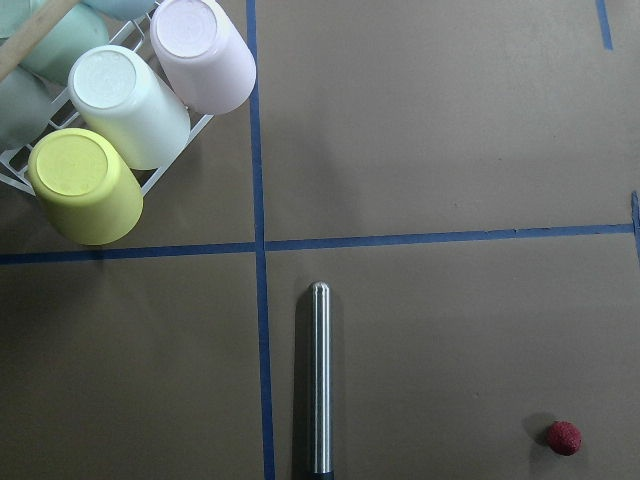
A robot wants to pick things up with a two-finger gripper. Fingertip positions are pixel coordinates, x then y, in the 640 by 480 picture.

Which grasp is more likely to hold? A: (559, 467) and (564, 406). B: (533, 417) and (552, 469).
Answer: A

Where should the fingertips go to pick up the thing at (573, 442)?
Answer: [[536, 464], [581, 408]]

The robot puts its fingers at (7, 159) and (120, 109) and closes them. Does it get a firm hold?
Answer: No

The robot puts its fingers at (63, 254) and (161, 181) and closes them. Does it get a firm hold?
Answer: No

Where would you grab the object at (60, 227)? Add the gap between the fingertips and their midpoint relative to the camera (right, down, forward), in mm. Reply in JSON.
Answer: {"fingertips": [[32, 217], [129, 143]], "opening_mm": 85, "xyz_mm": [-173, -46, 336]}

